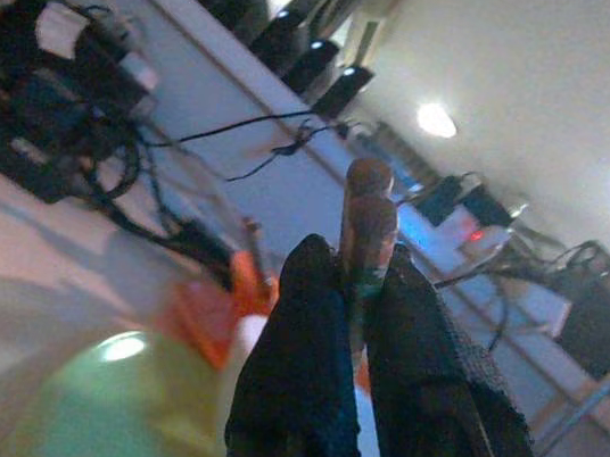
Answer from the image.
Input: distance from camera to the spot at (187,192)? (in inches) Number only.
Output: 23.0
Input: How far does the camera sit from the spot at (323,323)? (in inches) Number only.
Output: 2.7
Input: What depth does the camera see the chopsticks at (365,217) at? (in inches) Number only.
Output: 2.9
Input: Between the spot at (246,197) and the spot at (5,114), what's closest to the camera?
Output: spot at (5,114)
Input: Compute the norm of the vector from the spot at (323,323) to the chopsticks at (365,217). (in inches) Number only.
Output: 0.7
